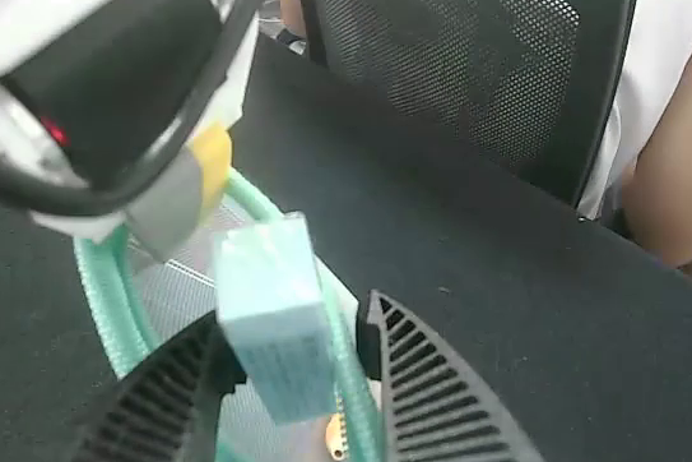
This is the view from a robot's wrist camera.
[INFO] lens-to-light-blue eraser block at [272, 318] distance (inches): 4.4
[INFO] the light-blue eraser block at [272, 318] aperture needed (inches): 0.8
